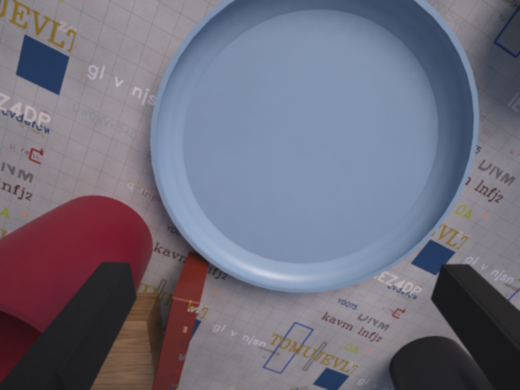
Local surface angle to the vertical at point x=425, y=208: 57°
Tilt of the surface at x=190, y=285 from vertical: 0°
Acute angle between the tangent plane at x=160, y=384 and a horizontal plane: 0°
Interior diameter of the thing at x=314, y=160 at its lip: 20.1 centimetres
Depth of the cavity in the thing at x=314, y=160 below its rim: 1.4 centimetres
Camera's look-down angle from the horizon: 69°
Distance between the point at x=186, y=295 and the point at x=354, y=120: 15.6 centimetres
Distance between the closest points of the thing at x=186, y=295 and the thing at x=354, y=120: 0.6 centimetres
